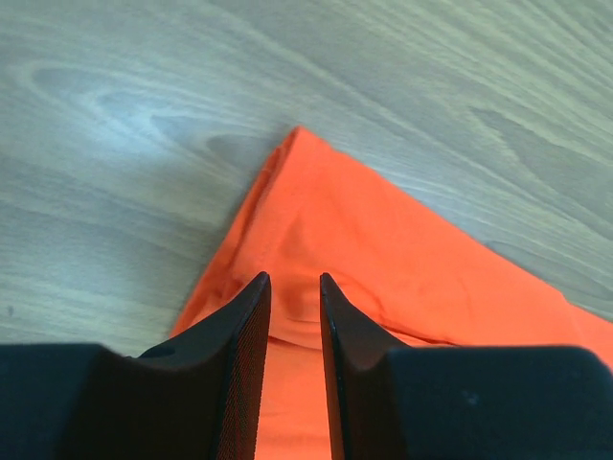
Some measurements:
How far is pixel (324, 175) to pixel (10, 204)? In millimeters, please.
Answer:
Somewhere around 147 mm.
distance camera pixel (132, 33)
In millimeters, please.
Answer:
Close to 170 mm.
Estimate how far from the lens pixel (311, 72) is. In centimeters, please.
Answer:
About 19.7 cm.
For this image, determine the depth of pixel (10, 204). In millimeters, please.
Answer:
Roughly 167 mm from the viewpoint.
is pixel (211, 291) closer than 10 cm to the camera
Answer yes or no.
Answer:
No
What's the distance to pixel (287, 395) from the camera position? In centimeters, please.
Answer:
About 22.3 cm.
